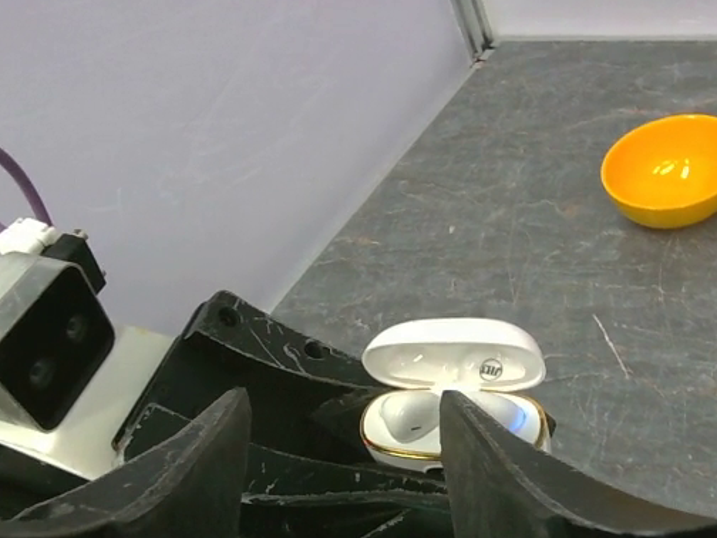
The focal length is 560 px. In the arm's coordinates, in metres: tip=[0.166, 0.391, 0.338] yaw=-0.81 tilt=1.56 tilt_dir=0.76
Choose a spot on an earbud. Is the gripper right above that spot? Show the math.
Earbud: at (407, 412)
Going straight down, the gripper lands at: (383, 442)
Offset right in the picture ≈ 0.009 m
Offset up in the picture ≈ 0.008 m
Picture right, in the arm's axes = (cos(yaw), sin(yaw)) = (cos(-0.81), sin(-0.81)) = (0.689, -0.724)
Picture up, in the arm's axes = (-sin(yaw), cos(yaw)) = (0.724, 0.689)
Move = offset right * picture right + offset up * picture up = 0.009 * (0.689, -0.724) + 0.008 * (0.724, 0.689) = (0.012, -0.001) m
Target = tip + move = (0.166, 0.391) + (0.012, -0.001) = (0.178, 0.390) m
Distance to move = sqrt(0.012^2 + (-0.001)^2) = 0.012 m
Lined up (within 0.02 m)? 0.012 < 0.02, so yes
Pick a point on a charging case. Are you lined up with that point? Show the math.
Charging case: at (480, 357)
Going straight down, the gripper lands at: (383, 442)
Offset right in the picture ≈ 0.034 m
Offset up in the picture ≈ 0.014 m
Picture right, in the arm's axes = (cos(yaw), sin(yaw)) = (cos(-0.81), sin(-0.81)) = (0.689, -0.724)
Picture up, in the arm's axes = (-sin(yaw), cos(yaw)) = (0.724, 0.689)
Move = offset right * picture right + offset up * picture up = 0.034 * (0.689, -0.724) + 0.014 * (0.724, 0.689) = (0.034, -0.015) m
Target = tip + move = (0.166, 0.391) + (0.034, -0.015) = (0.200, 0.376) m
Distance to move = sqrt(0.034^2 + (-0.015)^2) = 0.037 m
Lined up (within 0.02 m)? 0.037 >= 0.02, so no
